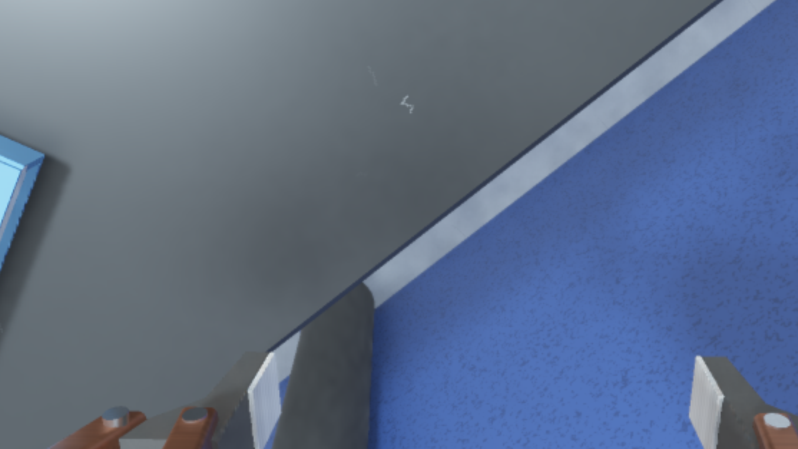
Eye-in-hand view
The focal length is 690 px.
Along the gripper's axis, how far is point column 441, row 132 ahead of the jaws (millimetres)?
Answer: 32 mm
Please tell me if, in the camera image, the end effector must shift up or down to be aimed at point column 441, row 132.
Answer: up
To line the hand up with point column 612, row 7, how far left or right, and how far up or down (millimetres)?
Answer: 31 mm right, 83 mm up
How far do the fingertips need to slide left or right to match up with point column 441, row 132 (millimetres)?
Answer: 11 mm left
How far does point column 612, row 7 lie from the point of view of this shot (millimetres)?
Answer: 168 mm
